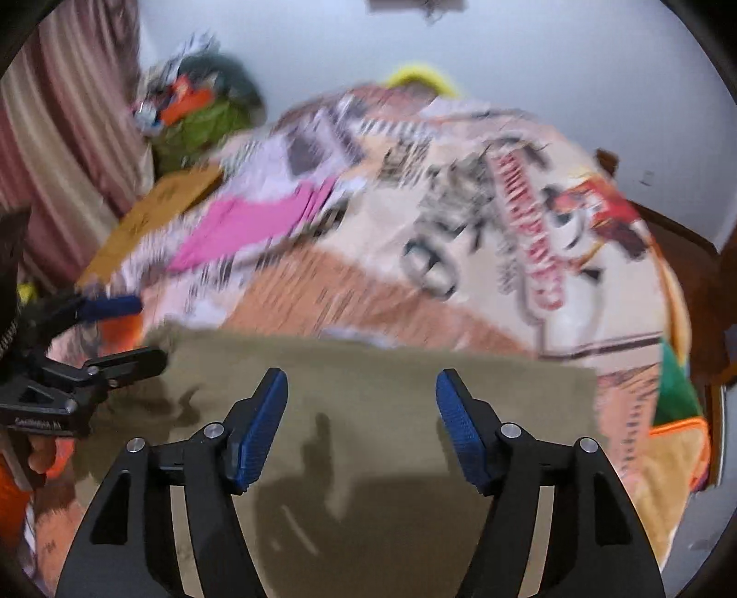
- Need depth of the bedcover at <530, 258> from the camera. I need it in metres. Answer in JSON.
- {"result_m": 0.253}
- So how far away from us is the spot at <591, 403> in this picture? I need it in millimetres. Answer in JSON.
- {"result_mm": 150}
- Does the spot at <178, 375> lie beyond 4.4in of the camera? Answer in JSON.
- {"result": true}
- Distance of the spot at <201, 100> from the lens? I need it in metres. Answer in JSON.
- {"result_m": 1.024}
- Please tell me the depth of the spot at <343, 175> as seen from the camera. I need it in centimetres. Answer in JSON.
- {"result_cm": 43.8}
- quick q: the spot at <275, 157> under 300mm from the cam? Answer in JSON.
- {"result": false}
